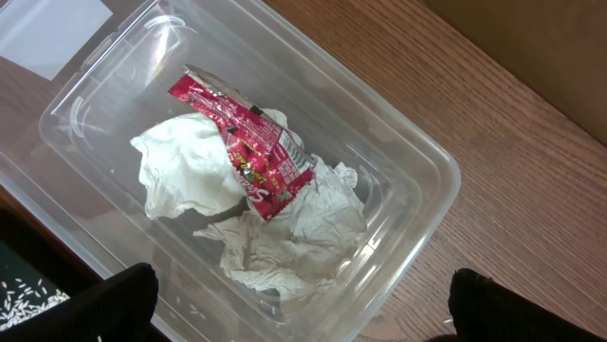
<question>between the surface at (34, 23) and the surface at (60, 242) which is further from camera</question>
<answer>the surface at (60, 242)</answer>
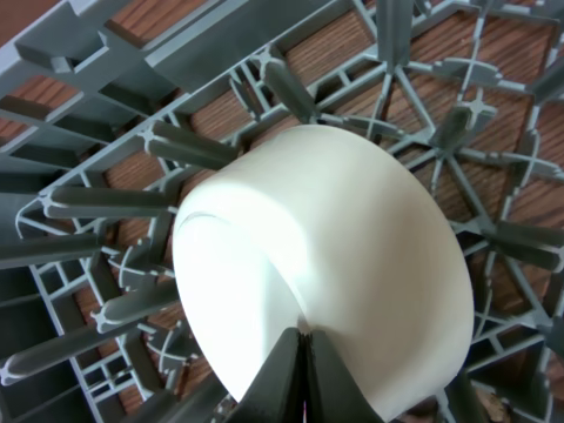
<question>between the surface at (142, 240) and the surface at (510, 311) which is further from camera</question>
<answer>the surface at (142, 240)</answer>
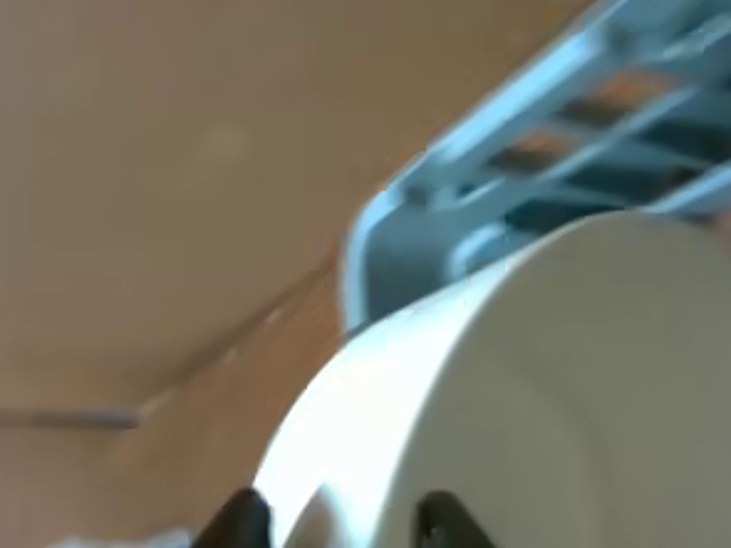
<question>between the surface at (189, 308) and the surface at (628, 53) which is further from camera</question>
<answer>the surface at (189, 308)</answer>
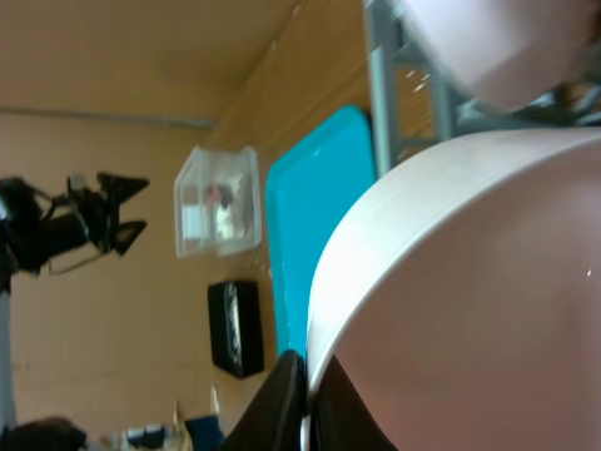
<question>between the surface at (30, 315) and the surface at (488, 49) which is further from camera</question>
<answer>the surface at (30, 315)</answer>
